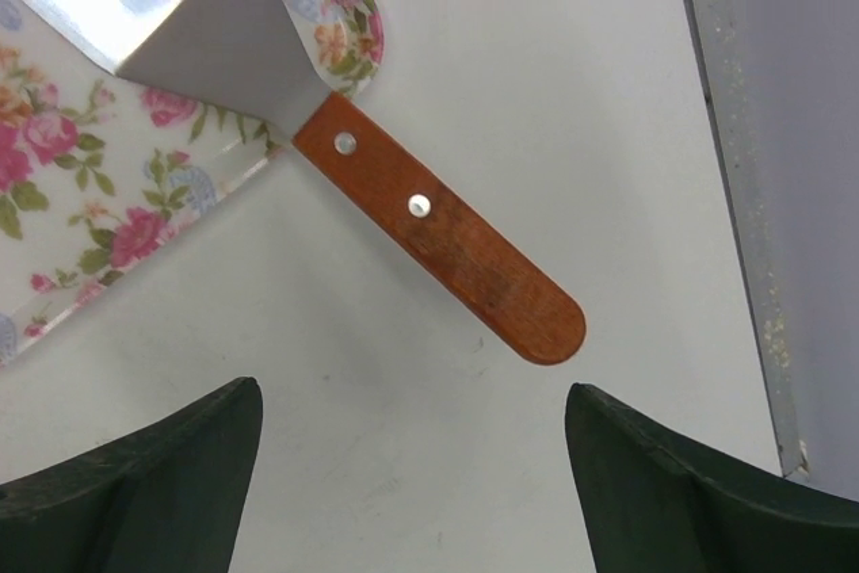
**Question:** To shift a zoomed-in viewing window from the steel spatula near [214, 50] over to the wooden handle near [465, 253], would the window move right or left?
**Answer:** Right.

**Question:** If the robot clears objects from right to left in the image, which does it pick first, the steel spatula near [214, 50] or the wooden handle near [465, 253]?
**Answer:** The wooden handle.

